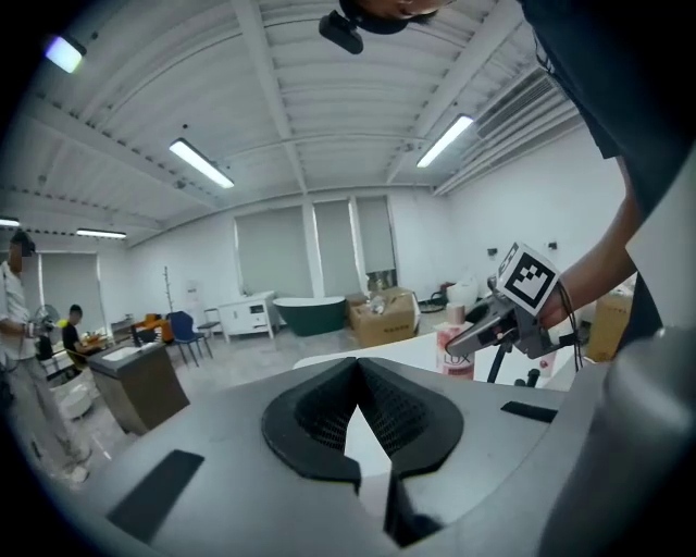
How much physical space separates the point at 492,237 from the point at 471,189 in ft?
3.865

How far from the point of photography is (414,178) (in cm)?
339.7

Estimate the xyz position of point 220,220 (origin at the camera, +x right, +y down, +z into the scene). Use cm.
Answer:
(-320.3, -142.5, 326.0)

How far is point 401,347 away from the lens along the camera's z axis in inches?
42.60

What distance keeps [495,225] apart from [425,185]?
1.838 metres

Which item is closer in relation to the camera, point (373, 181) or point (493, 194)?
point (493, 194)

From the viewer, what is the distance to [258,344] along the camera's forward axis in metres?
2.755

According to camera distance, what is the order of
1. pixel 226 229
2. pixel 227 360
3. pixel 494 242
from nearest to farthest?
pixel 227 360 < pixel 494 242 < pixel 226 229

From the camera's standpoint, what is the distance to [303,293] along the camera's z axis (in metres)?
3.703

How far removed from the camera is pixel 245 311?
2937mm

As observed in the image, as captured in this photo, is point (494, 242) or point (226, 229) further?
point (226, 229)

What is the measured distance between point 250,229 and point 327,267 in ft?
6.853

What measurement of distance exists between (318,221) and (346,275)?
4.712 ft

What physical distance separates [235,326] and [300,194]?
326.9 centimetres

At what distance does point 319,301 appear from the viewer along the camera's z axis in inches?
128.44

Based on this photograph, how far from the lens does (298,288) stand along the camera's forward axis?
12.085ft

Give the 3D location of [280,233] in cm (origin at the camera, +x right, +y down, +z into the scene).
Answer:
(-166.3, -105.3, 356.1)

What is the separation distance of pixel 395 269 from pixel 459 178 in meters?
2.479

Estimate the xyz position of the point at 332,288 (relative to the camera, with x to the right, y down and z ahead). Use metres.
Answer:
(-0.459, 0.236, 3.810)

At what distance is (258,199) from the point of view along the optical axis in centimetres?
315.8

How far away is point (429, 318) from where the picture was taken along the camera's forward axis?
3029 mm

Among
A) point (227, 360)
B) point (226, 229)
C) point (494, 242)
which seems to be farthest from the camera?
point (226, 229)
